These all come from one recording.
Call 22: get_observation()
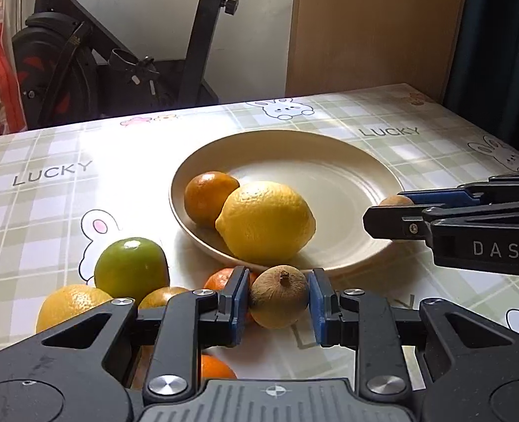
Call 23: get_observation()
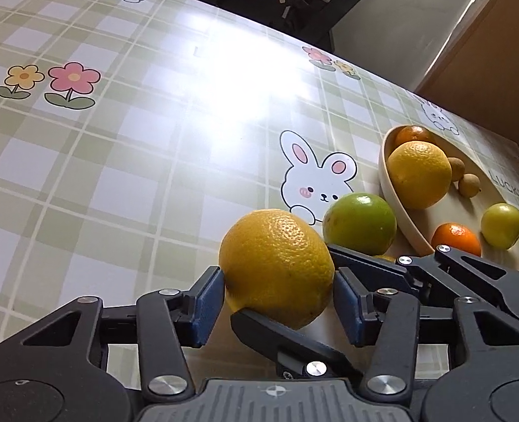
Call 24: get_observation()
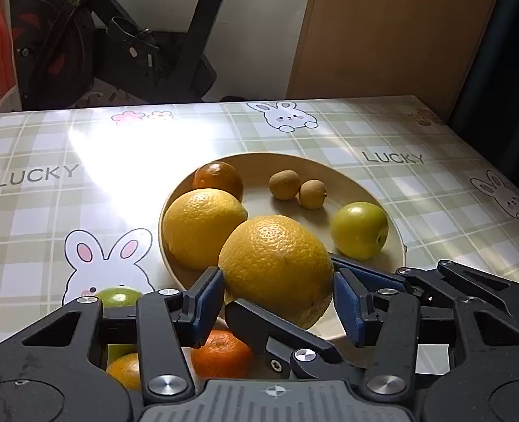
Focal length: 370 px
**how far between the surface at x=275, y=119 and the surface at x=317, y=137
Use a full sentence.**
The Euclidean distance from the surface at x=275, y=119 to the surface at x=317, y=137 measures 59mm.

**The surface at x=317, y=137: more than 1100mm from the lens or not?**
nope

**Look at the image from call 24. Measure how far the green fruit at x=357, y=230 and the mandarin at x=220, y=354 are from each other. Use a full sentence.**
The green fruit at x=357, y=230 and the mandarin at x=220, y=354 sit about 141mm from each other.

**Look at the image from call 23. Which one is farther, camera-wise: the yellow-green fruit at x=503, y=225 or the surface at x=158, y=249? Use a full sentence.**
From the camera's viewpoint, the farther of the yellow-green fruit at x=503, y=225 and the surface at x=158, y=249 is the yellow-green fruit at x=503, y=225.

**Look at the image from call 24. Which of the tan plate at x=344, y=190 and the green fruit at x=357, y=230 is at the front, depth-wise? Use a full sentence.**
Between the tan plate at x=344, y=190 and the green fruit at x=357, y=230, the lens is nearest to the green fruit.

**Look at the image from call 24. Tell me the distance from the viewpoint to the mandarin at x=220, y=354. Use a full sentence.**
Seen from the camera, the mandarin at x=220, y=354 lies at a depth of 201mm.

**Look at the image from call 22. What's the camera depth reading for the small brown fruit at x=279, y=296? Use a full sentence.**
Measured from the camera, the small brown fruit at x=279, y=296 is 133mm away.

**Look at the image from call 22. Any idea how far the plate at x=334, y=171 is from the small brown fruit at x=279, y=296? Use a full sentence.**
The distance from the plate at x=334, y=171 to the small brown fruit at x=279, y=296 is 236mm.

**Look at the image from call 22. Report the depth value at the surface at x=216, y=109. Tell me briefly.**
From the lens, the surface at x=216, y=109 is about 484mm away.

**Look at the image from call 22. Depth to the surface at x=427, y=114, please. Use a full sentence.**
The photo places the surface at x=427, y=114 at a depth of 507mm.

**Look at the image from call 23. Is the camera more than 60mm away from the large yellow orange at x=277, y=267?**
yep

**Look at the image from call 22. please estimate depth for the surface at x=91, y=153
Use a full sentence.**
Relative to the camera, the surface at x=91, y=153 sits at a depth of 378mm.

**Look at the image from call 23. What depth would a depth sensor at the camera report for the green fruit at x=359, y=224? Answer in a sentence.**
The distance from the camera to the green fruit at x=359, y=224 comes out to 212mm.

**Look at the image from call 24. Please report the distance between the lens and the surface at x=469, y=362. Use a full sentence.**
As far as I can tell, the surface at x=469, y=362 is 64mm from the camera.

